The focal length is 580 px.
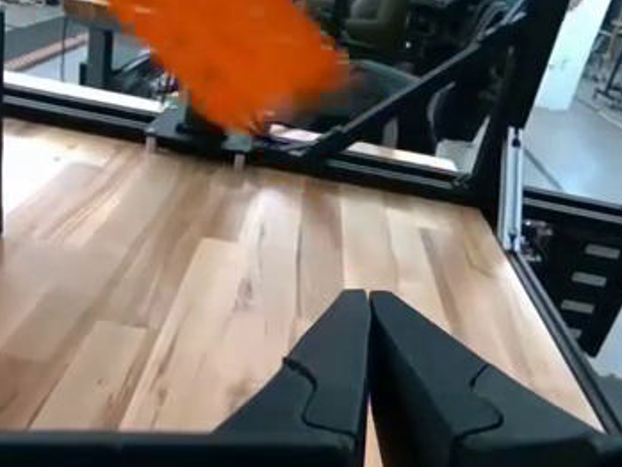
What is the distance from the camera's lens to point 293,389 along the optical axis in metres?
0.07

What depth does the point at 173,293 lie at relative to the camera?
1.493ft

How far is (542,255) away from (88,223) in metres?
0.56

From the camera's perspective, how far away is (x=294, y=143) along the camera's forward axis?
74.8 cm

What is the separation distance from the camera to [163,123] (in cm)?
72.8

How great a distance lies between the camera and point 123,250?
19.54 inches

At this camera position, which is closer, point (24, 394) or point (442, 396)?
point (442, 396)

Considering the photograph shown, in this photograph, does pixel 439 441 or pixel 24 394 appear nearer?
pixel 439 441

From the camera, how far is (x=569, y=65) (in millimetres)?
4665

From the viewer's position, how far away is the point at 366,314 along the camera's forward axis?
0.301 ft

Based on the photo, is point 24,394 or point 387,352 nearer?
point 387,352

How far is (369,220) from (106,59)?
140.0cm

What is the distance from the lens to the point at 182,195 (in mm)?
611

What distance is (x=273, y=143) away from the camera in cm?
74.2

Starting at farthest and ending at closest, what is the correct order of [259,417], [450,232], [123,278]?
[450,232]
[123,278]
[259,417]

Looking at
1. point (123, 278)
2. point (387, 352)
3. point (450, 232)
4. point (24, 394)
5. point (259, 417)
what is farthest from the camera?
point (450, 232)

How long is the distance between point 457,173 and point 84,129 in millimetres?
486

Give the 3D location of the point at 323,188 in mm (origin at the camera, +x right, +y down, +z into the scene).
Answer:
(15, -56, 707)

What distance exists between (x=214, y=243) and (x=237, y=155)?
0.669 ft

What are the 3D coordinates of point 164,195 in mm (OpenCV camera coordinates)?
(-151, -40, 603)

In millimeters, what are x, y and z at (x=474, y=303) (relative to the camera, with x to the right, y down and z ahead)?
(150, 64, 526)

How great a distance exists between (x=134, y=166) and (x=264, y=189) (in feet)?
0.49

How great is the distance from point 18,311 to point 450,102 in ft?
1.88
